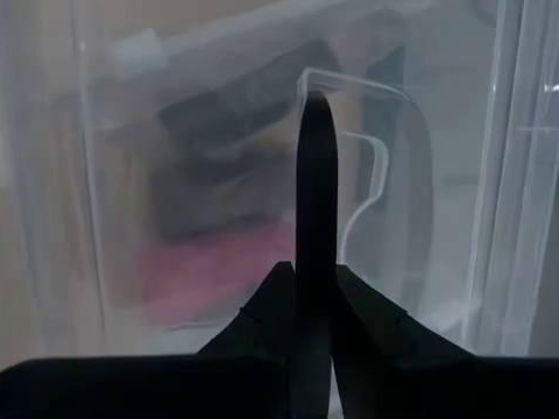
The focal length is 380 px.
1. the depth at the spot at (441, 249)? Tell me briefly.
31.4 cm or so.
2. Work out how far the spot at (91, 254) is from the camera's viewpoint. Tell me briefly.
24.7 cm from the camera.
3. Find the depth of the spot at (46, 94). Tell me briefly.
21.9 cm.
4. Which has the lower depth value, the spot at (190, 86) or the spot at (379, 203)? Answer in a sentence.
That would be the spot at (190, 86).
